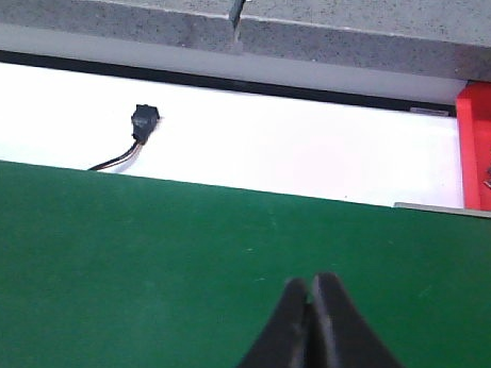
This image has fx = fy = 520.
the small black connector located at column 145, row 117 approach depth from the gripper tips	38.1 centimetres.
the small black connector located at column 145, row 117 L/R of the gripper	Left.
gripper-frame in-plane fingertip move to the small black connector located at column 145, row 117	Left by 15.7 centimetres, down by 5.1 centimetres.
